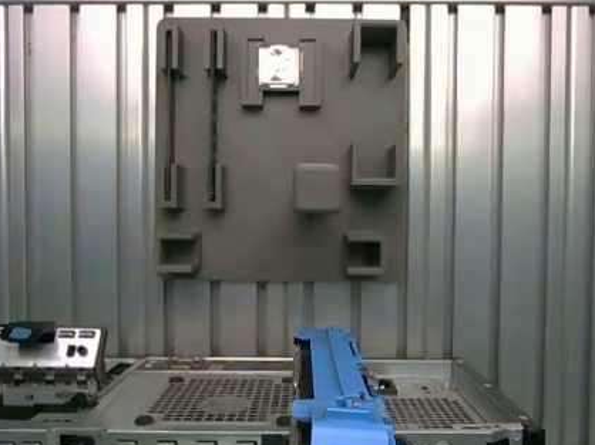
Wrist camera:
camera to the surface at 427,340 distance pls 47.7 centimeters, roughly.
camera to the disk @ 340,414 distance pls About 13.6 centimeters.
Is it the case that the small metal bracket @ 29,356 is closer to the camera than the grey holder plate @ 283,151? Yes.
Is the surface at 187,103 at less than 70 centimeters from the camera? Yes.
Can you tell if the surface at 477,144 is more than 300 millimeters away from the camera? Yes.
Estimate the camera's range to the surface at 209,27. Somewhere near 46.8 centimeters.
